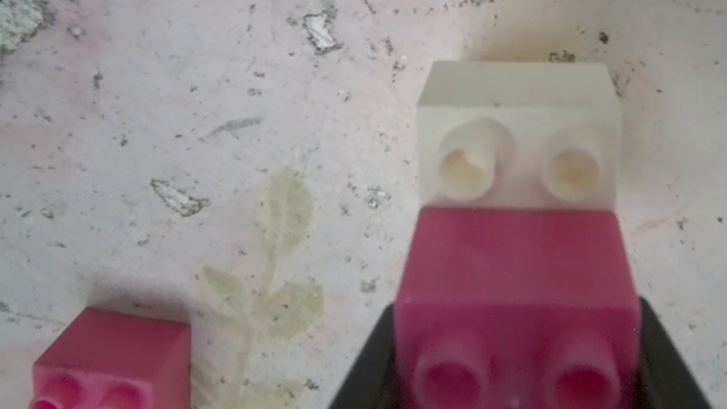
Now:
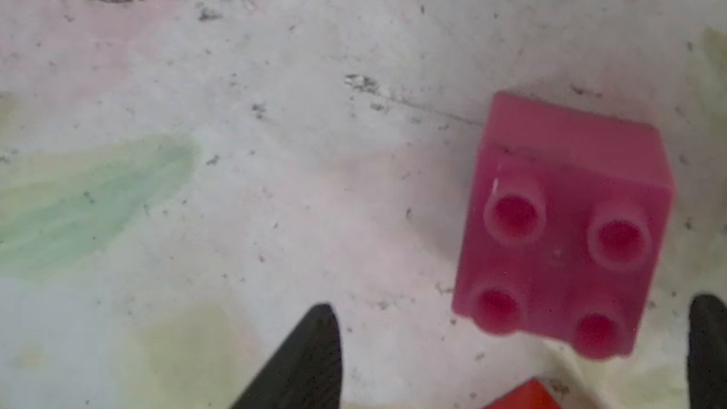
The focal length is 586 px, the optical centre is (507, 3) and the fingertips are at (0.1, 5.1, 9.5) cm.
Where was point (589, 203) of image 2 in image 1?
[95, 398]
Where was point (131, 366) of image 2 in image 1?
out of view
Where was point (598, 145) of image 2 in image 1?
[118, 353]
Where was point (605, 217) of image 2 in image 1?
[97, 408]
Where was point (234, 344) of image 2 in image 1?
out of view
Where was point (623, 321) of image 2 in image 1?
out of view
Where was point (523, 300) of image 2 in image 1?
out of view
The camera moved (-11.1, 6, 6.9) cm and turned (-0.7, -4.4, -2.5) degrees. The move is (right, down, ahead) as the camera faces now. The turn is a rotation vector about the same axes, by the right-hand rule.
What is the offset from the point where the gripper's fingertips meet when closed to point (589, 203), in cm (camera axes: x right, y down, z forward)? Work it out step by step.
In image 1: (95, 398)
Lens distortion: small
With the camera's turn undone = (95, 398) rotated by (0.7, 4.4, 2.5) degrees = (146, 352)
Disparity in x = 146 - 589 = -443 px
Pixels from centre = 146 - 507 = -361 px
Depth = (focal length * move right - pixels from centre * move ahead) / disparity = (586 * (-11.1) - (-361) * 6.9) / (-443) = (-6504.6 - (-2490.9)) / (-443) = -4013.7 / (-443) = 9.1 cm
Right of the camera ≈ 1.3 cm
Down from the camera ≈ 2.9 cm
From the fingertips = (right, down, depth) - fingertips = (1.3, 2.9, 9.1) - (0.1, 5.1, 9.5) = (1.2, -2.2, -0.4) cm
Would closing now pinch that exact spot? no
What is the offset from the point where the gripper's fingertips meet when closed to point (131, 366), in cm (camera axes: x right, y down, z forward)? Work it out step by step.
In image 1: out of view, so can't triangulate
Estimated depth ≈ 13.8 cm
Right of the camera ≈ -8.9 cm
Down from the camera ≈ 8.0 cm
From the fingertips = (right, down, depth) - fingertips = (-8.9, 8.0, 13.8) - (0.1, 5.1, 9.5) = (-9.0, 2.9, 4.3) cm
Would closing now pinch that exact spot? no
